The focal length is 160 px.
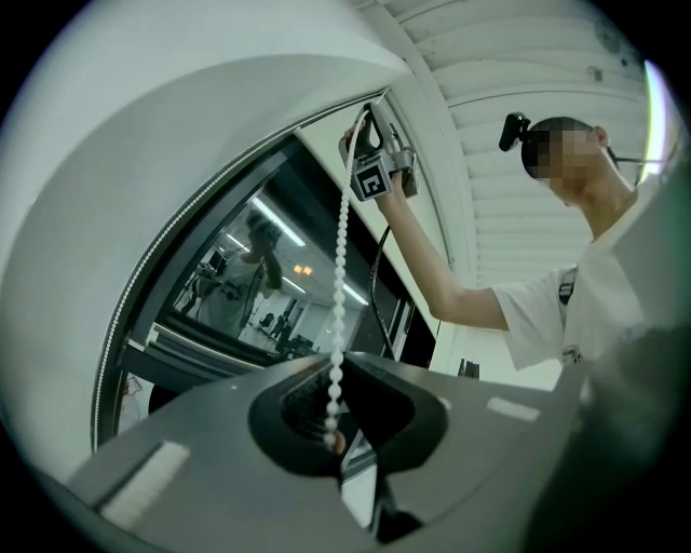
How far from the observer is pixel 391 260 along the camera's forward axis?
58.8 centimetres

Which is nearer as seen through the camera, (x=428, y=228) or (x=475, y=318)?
(x=475, y=318)

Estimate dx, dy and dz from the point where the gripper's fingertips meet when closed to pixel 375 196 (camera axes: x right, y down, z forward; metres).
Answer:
(0.045, -0.181, 0.137)

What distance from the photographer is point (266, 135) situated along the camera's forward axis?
0.875ft

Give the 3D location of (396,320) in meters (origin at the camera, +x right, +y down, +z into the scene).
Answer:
(0.247, 0.209, 0.705)

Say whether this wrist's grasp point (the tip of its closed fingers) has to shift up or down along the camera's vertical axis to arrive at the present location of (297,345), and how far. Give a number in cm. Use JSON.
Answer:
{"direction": "down", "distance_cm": 12.9}

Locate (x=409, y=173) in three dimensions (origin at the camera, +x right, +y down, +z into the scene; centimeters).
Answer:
(12.9, -19.4, 27.0)

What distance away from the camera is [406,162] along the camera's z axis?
0.758 feet

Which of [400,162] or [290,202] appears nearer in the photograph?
[400,162]

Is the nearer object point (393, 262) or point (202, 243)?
point (202, 243)

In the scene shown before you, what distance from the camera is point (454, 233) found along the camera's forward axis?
4.183ft

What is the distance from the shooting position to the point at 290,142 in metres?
0.32

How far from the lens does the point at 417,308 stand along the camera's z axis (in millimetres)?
789

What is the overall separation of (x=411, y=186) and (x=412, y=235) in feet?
0.36

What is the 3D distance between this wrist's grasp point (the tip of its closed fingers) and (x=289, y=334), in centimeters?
31.4

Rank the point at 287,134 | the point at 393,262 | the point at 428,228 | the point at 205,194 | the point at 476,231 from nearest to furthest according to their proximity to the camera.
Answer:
1. the point at 205,194
2. the point at 287,134
3. the point at 393,262
4. the point at 428,228
5. the point at 476,231

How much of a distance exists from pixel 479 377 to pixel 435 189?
287.6cm

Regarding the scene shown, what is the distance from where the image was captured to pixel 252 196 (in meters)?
0.29

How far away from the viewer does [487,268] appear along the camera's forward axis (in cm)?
171.5

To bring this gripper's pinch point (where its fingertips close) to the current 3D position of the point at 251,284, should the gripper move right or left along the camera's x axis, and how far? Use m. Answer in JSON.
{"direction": "left", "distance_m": 0.197}

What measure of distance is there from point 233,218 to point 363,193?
0.809 ft

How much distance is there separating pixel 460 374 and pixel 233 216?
3.15 meters

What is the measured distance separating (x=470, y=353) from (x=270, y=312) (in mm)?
3241

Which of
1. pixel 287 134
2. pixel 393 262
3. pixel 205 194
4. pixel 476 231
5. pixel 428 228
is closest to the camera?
pixel 205 194

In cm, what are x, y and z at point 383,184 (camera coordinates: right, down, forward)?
(6.4, -13.9, 22.8)

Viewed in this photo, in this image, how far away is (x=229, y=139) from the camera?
21.4 centimetres

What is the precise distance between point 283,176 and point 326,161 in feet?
0.39
